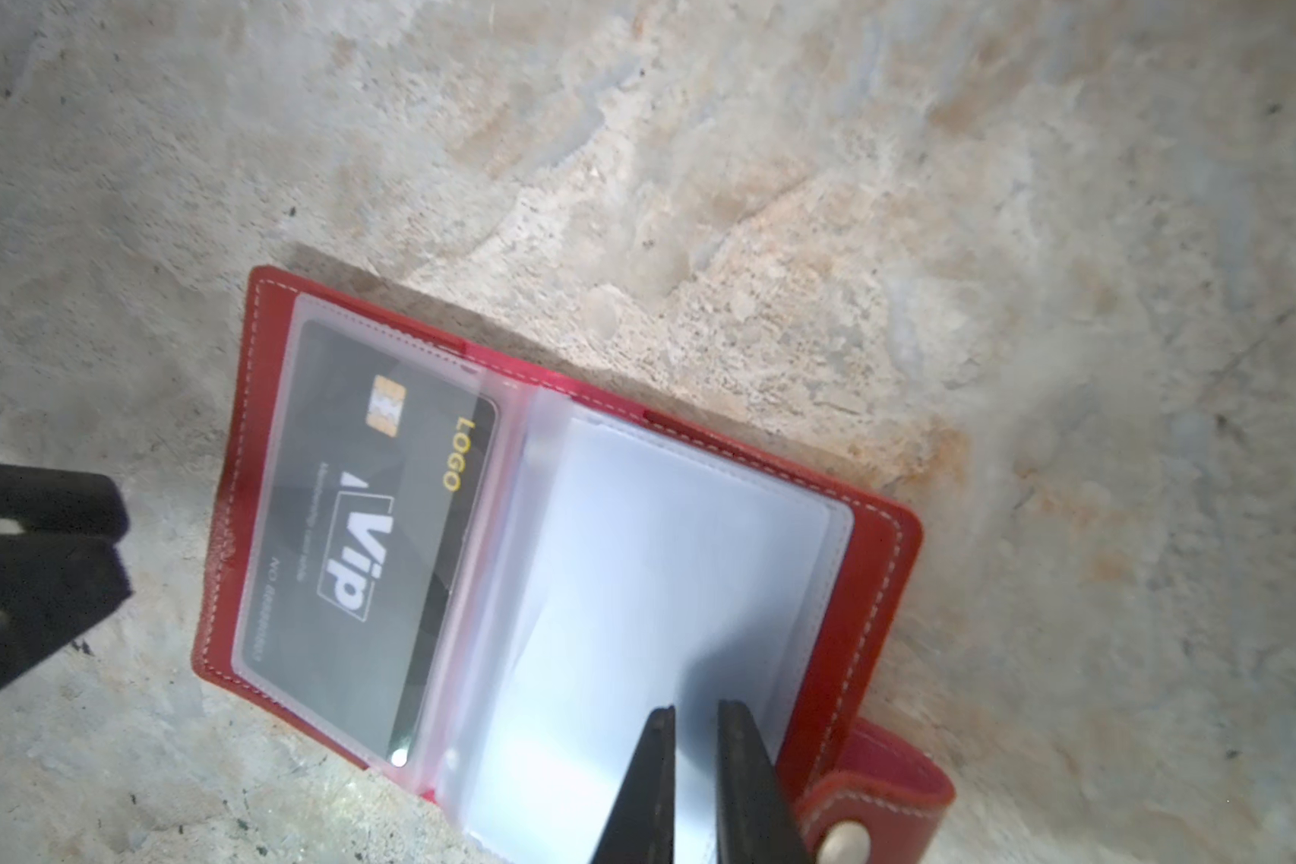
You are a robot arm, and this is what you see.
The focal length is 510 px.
If the arm reached for the image centre instead of the red card holder located at (x=891, y=773), which way would it be off from the red card holder located at (x=891, y=773), left or right? -> Left.
In a horizontally flipped print of this photo, which half, right or left, should you tell a friend to check for the part of the red card holder located at (x=891, y=773)? -> Left.
Right or left: which direction should I push the black credit card located at (x=384, y=435) to widen its gap from the photo's centre line? -> Left.
If the black credit card located at (x=384, y=435) were pushed to the left in the image, would it end up nearer the photo's centre? -> No.
